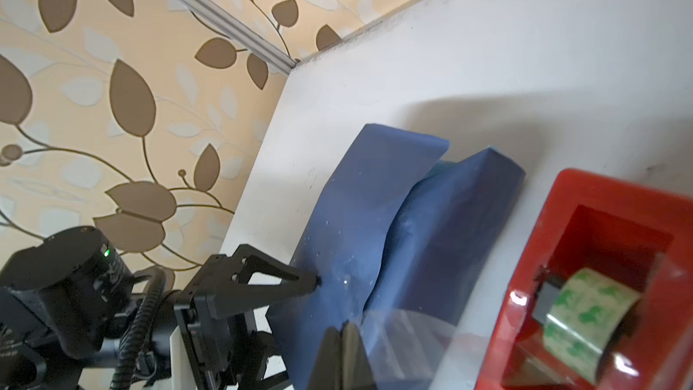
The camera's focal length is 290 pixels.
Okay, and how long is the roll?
Roughly 0.038 m at its longest.
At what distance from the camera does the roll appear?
About 0.113 m from the camera.
